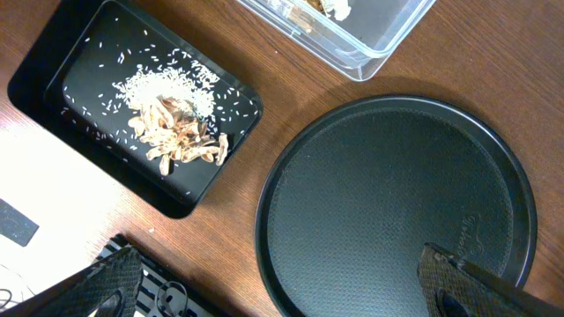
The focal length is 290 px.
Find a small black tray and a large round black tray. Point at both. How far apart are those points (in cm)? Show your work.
Small black tray: pixel (53, 98), depth: about 38.1 cm
Large round black tray: pixel (397, 202), depth: about 38.5 cm
Gap in the image plane: about 48.4 cm
Depth gap = 38.5 - 38.1 = 0.4 cm
Total distance = sqrt(gap in the image plane^2 + depth gap^2) = sqrt(48.4^2 + 0.4^2) = 48.4 cm
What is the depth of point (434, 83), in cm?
37.7
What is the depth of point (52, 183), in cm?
39.1
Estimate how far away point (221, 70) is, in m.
0.369
